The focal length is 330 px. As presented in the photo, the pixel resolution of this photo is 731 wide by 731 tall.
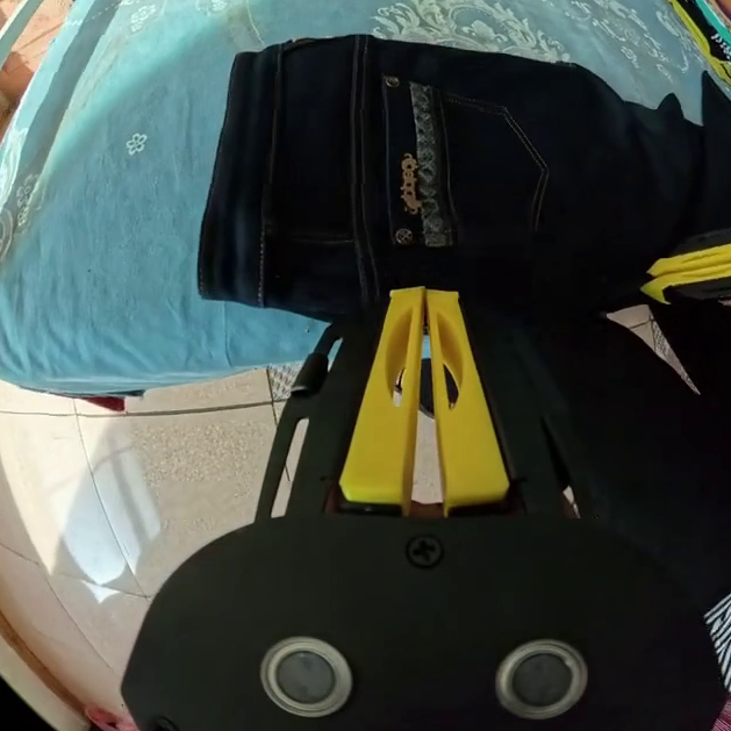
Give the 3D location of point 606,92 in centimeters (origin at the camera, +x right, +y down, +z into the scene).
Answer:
(29.8, -34.0, 24.0)

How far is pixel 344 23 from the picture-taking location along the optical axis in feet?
0.833

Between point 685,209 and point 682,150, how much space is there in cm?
8.7

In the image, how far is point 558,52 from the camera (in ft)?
0.910

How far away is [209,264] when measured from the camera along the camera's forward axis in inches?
7.84

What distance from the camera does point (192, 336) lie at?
0.271 meters

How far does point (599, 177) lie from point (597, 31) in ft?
1.389

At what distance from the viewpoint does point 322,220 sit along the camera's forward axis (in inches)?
8.75

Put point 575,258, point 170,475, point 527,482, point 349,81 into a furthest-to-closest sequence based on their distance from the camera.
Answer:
point 170,475
point 575,258
point 349,81
point 527,482

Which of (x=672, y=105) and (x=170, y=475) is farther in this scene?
(x=170, y=475)

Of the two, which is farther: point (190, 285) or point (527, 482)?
point (190, 285)

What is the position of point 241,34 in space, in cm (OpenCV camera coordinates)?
(-17.1, -36.8, 24.2)

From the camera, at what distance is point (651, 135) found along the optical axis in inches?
9.31

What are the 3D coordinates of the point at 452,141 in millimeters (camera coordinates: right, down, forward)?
(72, -197, 238)

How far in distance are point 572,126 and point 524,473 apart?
389mm

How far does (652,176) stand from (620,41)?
1.356 ft

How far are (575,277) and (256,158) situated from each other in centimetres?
31.0

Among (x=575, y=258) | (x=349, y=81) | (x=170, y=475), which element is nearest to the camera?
(x=349, y=81)

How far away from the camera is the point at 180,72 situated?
240 mm

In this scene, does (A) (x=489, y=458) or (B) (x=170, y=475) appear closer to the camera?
(A) (x=489, y=458)

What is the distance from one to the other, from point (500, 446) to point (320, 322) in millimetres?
223

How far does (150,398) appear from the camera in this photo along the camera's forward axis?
0.871 m

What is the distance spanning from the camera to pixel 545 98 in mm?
242
